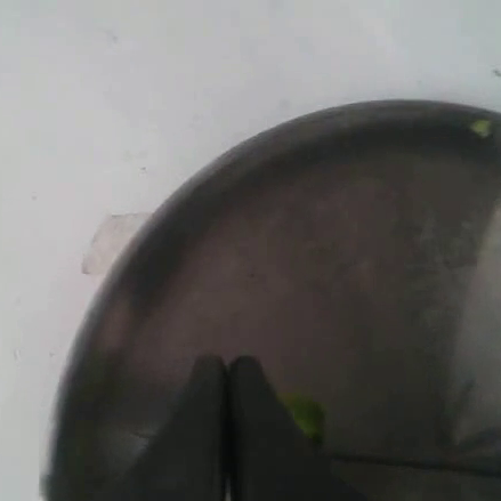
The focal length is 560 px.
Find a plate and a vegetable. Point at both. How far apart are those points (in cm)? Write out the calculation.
Plate: pixel (336, 264), depth ≈ 20.8 cm
Vegetable: pixel (309, 418), depth ≈ 18.8 cm
Difference in the image plane ≈ 5.2 cm
Depth difference = 20.8 - 18.8 = 2.0 cm
Distance = √(difference in the image plane² + depth difference²) = √(5.2² + 2.0²) = 5.6 cm
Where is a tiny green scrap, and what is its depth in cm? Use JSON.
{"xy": [479, 129], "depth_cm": 22.1}
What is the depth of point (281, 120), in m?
0.23
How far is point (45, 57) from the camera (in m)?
0.22
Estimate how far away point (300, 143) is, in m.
0.21
